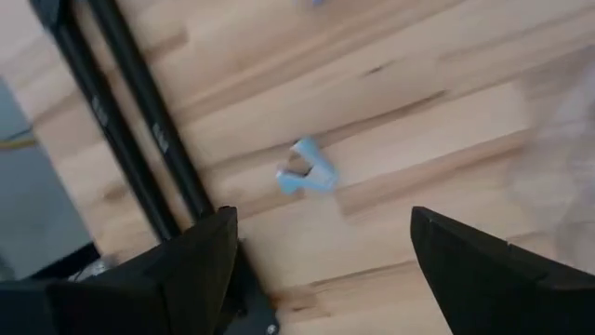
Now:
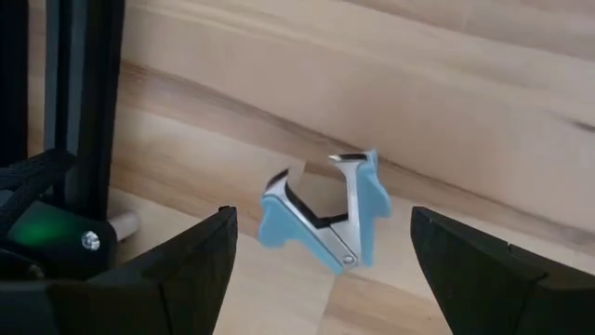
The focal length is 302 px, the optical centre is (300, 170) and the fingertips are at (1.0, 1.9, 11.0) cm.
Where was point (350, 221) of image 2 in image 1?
[314, 166]
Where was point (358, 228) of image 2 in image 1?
[320, 166]
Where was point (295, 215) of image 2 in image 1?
[291, 177]
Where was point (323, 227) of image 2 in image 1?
[305, 174]
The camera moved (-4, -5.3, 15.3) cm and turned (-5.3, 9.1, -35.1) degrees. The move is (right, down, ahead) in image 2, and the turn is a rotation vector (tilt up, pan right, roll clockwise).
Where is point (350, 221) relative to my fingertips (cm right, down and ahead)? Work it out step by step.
Same point in image 1: (314, 166)
Lens distortion: small
Without the rotation = (314, 166) rotated by (5.3, -9.1, 35.1) degrees = (277, 134)
Parallax in y = 134 - 221 = -87 px
Pixels from centre = 134 - 170 = -36 px
Depth = (focal length · move down - pixels from centre · move ahead) / parallax = (302 · (-5.3) - (-36) · 15.3) / (-87) = (-1600.6 - (-550.8)) / (-87) = -1049.8 / (-87) = 12.1 cm
Right of the camera = (x - centre x) · depth / focal length = (350 - 300) · 12.1 / 302 = 2.0 cm
Down from the camera = (y - centre y) · depth / focal length = (221 - 170) · 12.1 / 302 = 2.0 cm
Offset = (right, down, depth) - fingertips = (2.0, 2.0, 12.1) - (1.0, 1.9, 11.0) = (1.0, 0.1, 1.1) cm
Is that point where the fingertips would close? maybe
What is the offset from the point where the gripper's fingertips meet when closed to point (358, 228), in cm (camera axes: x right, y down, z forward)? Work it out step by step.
Same point in image 1: (320, 166)
Lens distortion: small
Without the rotation = (320, 166) rotated by (5.3, -9.1, 35.1) degrees = (282, 138)
Parallax in y = 138 - 228 = -90 px
Pixels from centre = 138 - 170 = -32 px
Depth = (focal length · move down - pixels from centre · move ahead) / parallax = (302 · (-5.3) - (-32) · 15.3) / (-90) = (-1600.6 - (-489.6)) / (-90) = -1111 / (-90) = 12.3 cm
Right of the camera = (x - centre x) · depth / focal length = (358 - 300) · 12.3 / 302 = 2.4 cm
Down from the camera = (y - centre y) · depth / focal length = (228 - 170) · 12.3 / 302 = 2.4 cm
Offset = (right, down, depth) - fingertips = (2.4, 2.4, 12.3) - (1.0, 1.9, 11.0) = (1.4, 0.5, 1.3) cm
Is that point where the fingertips would close? maybe
